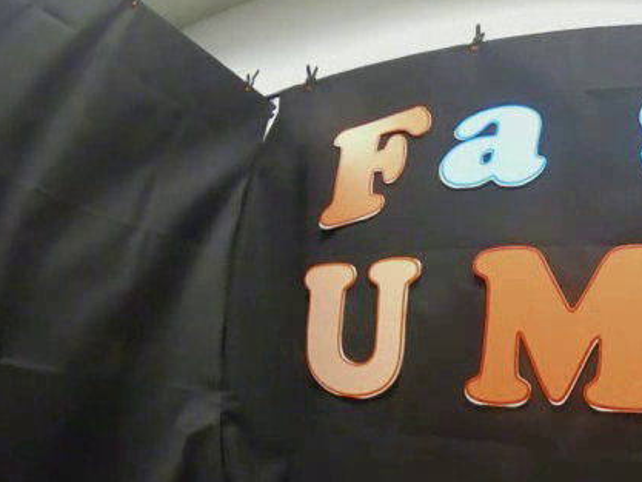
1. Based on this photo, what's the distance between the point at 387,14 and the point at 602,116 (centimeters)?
Best guess: 114 cm.
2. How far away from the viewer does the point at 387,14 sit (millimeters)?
Its depth is about 1741 mm.
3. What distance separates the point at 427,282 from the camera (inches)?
Maybe 39 in.
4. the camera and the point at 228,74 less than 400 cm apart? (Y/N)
Y
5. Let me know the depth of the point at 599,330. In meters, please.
The camera is 0.70 m from the point at 599,330.
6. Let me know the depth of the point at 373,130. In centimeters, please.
132 cm, roughly.
